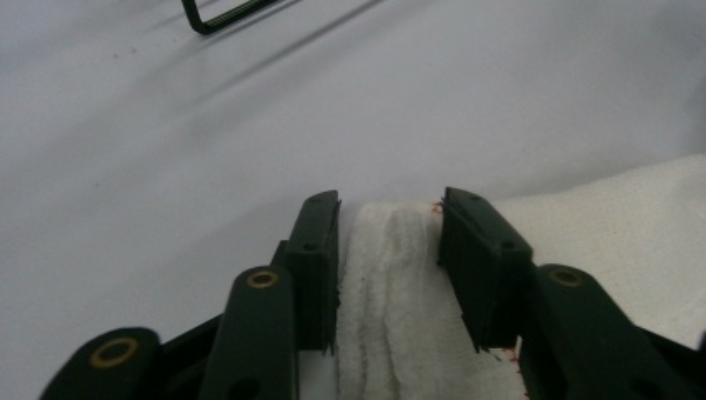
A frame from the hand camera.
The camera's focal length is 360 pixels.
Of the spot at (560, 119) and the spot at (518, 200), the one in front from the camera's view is the spot at (518, 200).
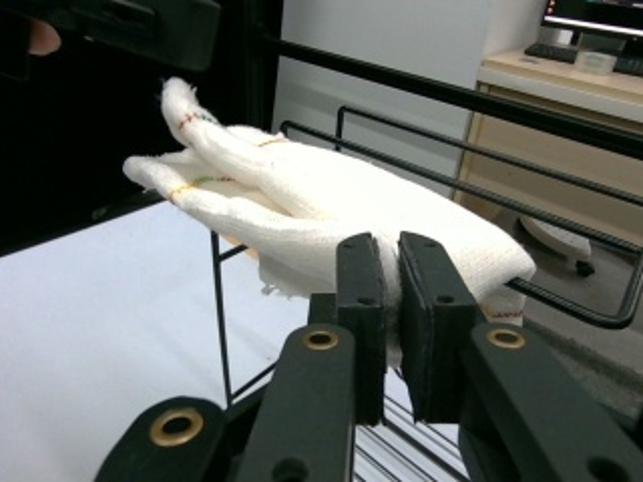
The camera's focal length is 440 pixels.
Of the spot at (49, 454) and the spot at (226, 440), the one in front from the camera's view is the spot at (226, 440).
